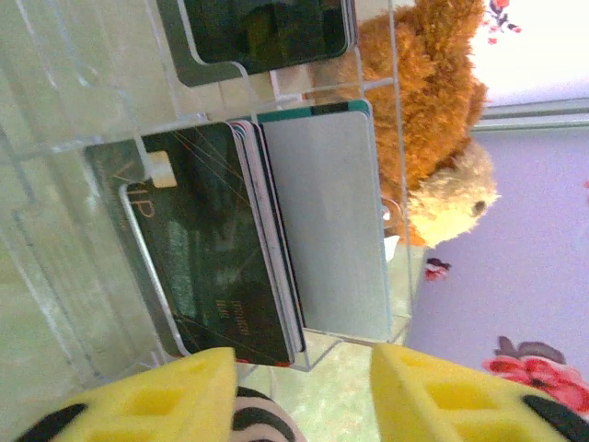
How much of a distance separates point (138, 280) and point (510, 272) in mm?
488

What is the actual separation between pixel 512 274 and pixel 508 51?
288 millimetres

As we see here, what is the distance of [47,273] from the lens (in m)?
0.13

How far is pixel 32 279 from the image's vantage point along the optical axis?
5.06 inches

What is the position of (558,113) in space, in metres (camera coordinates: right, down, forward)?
(0.368, -0.152, 0.500)

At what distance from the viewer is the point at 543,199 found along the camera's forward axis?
490 mm

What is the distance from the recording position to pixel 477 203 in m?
0.25

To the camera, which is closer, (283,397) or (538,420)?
(538,420)

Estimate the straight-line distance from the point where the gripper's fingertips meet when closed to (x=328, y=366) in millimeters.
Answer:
224

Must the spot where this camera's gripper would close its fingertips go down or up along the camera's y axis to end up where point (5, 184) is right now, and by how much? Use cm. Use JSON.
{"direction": "up", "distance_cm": 4.9}

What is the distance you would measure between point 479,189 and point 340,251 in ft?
0.53

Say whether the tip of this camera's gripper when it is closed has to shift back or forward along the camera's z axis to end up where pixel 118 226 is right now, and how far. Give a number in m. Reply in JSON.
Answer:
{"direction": "forward", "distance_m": 0.058}

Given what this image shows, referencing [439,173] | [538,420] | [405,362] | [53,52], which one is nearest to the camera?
[538,420]

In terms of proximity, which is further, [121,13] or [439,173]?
[439,173]

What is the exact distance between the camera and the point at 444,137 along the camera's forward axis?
0.22 meters

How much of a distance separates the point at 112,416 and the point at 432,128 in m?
0.20

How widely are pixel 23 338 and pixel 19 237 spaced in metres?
0.04

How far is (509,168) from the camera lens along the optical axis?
53.0cm

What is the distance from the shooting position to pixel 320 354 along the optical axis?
28.7 cm

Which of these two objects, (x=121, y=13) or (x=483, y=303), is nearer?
(x=121, y=13)

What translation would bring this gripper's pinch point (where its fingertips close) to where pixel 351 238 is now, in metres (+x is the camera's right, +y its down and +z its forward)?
(0.017, -0.030, 0.031)

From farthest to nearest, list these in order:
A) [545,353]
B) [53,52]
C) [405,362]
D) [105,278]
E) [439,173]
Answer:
[545,353] > [439,173] > [105,278] > [53,52] > [405,362]

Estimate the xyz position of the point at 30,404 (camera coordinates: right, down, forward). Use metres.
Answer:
(-0.099, 0.068, 0.133)

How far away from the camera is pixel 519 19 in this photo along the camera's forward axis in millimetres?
395

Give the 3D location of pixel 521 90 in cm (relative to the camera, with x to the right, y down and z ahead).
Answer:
(31.3, -18.3, 49.5)

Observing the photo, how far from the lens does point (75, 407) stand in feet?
0.20

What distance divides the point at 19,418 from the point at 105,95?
0.411 ft
